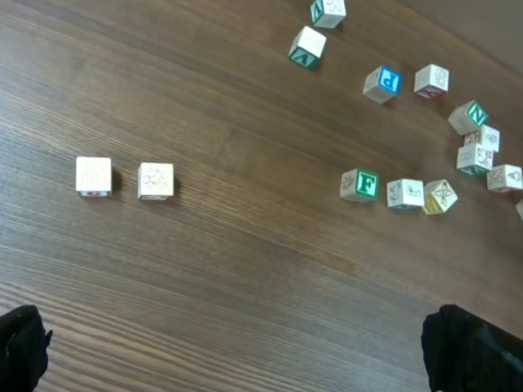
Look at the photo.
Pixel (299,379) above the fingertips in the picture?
no
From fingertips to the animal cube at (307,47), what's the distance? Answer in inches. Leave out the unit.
16.3
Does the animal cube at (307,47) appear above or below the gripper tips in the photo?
above
